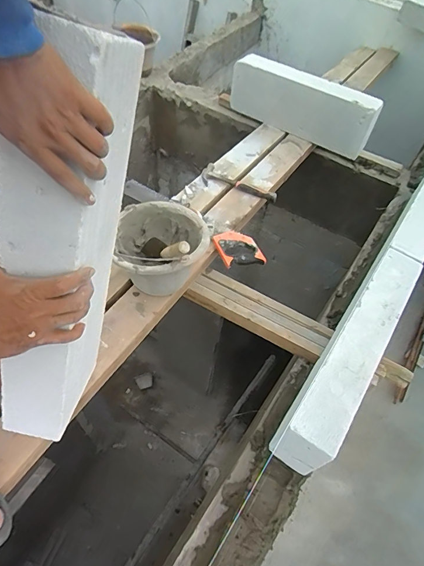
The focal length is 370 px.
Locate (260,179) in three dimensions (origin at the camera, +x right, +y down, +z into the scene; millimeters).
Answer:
(176, -373, 1362)

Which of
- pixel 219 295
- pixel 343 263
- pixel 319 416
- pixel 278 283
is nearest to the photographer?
pixel 319 416

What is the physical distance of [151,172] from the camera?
2268 millimetres

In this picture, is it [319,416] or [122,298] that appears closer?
[319,416]

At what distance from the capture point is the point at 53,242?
0.444 meters

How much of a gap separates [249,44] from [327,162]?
4.192 ft

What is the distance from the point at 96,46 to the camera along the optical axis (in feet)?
1.150

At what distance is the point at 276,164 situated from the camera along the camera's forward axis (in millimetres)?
1406

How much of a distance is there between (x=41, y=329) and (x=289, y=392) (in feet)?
2.217

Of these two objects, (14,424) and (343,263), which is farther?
(343,263)

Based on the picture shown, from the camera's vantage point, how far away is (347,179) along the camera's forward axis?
163.4 cm

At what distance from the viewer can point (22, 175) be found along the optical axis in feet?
1.343

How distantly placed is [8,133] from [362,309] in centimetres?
78.1

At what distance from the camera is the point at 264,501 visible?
2.536 feet

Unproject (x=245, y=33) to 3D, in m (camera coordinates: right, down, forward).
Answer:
(0.203, -1.516, 2.337)

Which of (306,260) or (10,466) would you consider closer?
(10,466)

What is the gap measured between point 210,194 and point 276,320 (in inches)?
20.17

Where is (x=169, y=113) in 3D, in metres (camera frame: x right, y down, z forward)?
(-0.212, -0.852, 1.912)

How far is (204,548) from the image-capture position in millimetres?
744

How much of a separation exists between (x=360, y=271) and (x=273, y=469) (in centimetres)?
72.8

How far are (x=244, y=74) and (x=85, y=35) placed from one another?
1.302 metres

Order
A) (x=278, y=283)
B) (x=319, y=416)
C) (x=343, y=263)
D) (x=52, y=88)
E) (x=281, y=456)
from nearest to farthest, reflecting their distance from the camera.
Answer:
(x=52, y=88)
(x=319, y=416)
(x=281, y=456)
(x=343, y=263)
(x=278, y=283)

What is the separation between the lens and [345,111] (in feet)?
4.531
